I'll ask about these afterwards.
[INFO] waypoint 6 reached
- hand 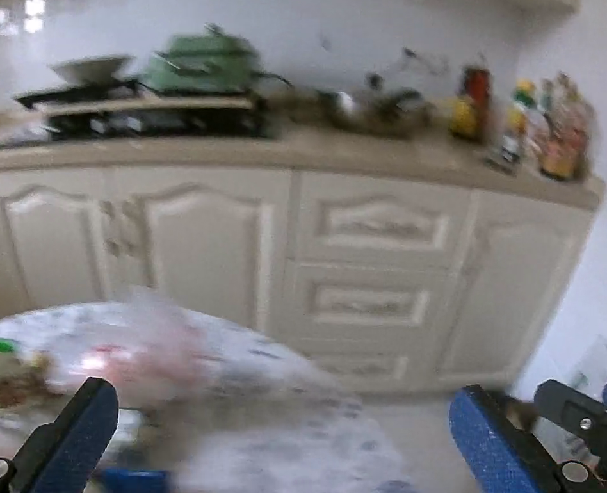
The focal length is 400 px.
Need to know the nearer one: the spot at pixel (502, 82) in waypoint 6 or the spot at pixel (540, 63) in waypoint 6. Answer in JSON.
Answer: {"result": "spot at pixel (540, 63) in waypoint 6"}
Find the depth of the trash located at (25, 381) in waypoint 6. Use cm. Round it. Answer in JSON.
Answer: {"result_cm": 28}
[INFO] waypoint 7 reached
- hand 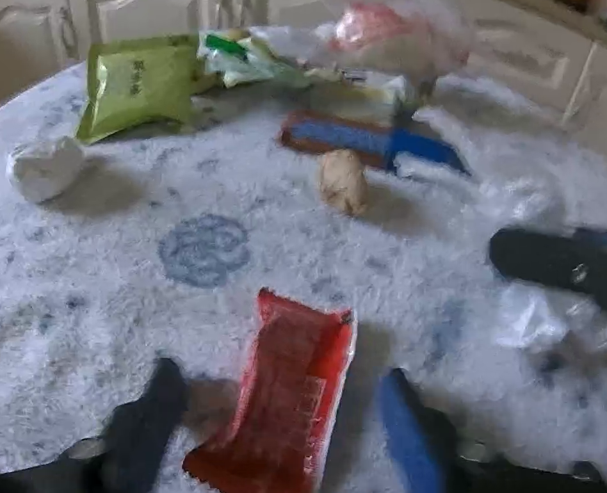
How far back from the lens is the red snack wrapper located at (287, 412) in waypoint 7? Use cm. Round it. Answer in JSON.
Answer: {"result_cm": 12}
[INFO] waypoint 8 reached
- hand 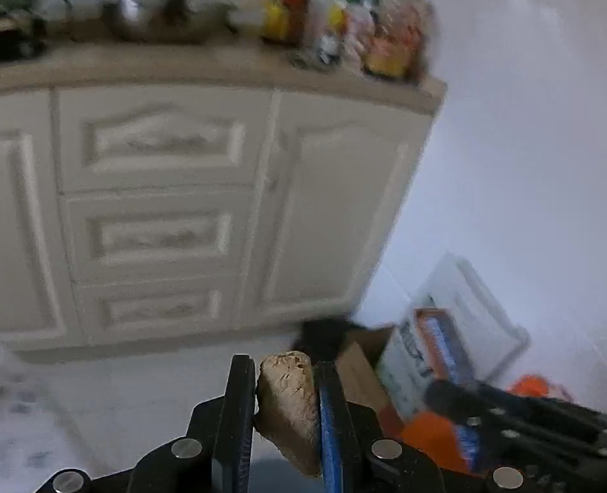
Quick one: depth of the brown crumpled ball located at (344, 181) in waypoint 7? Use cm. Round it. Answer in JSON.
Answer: {"result_cm": 19}
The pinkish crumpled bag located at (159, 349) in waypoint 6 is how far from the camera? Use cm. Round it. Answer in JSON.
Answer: {"result_cm": 30}
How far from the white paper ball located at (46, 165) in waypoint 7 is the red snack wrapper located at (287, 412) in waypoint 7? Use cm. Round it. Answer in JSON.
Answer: {"result_cm": 18}
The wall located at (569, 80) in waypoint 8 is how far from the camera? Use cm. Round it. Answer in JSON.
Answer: {"result_cm": 58}
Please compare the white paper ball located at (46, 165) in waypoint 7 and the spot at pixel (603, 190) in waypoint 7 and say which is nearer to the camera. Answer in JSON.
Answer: {"result": "white paper ball located at (46, 165) in waypoint 7"}
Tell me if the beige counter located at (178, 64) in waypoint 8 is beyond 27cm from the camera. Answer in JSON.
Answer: {"result": true}
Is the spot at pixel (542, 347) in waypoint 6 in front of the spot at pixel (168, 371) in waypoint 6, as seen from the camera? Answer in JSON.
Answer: {"result": false}
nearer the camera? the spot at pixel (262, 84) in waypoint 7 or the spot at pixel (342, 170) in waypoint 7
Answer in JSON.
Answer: {"result": "spot at pixel (342, 170) in waypoint 7"}
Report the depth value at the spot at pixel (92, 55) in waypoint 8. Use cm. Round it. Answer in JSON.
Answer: {"result_cm": 60}
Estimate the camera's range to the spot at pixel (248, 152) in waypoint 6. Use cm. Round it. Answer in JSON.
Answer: {"result_cm": 79}
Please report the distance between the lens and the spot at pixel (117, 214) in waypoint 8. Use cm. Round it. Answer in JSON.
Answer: {"result_cm": 75}
